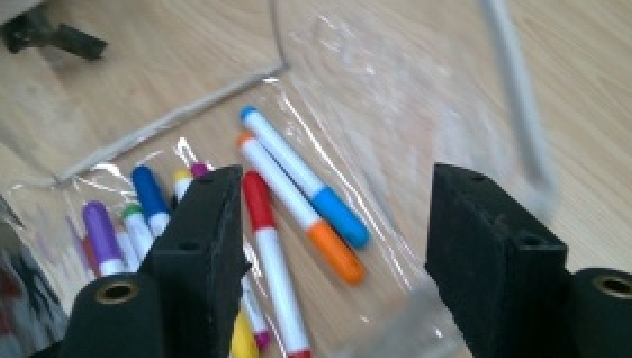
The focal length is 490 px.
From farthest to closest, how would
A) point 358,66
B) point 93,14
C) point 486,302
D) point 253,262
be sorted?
point 93,14
point 358,66
point 253,262
point 486,302

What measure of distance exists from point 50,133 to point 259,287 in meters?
0.209

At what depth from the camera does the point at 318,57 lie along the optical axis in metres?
0.398

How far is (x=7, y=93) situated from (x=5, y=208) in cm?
10.5

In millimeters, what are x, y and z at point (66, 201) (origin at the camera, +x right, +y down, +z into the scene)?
(-184, 17, 353)

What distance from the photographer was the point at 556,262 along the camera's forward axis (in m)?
0.073

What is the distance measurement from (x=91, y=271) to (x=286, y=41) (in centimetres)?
23.3

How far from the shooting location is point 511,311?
0.248 ft

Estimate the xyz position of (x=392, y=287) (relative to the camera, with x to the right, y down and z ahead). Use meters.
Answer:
(0.050, 0.071, 0.325)

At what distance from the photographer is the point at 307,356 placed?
0.297 m

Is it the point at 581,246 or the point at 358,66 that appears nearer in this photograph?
the point at 581,246

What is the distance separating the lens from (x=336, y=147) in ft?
1.200

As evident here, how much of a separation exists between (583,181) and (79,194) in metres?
0.363

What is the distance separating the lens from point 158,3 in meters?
0.428

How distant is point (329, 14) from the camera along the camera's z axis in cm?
41.5

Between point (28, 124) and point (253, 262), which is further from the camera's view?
point (28, 124)

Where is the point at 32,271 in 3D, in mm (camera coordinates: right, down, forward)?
(-198, 64, 333)

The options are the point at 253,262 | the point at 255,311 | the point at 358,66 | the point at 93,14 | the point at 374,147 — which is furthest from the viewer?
the point at 93,14

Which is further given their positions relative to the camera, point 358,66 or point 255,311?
point 358,66

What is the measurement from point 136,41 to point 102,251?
0.628 ft

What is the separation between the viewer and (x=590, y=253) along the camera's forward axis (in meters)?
0.331

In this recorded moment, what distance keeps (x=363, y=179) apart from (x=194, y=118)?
0.139 meters

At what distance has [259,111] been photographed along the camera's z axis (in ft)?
1.244
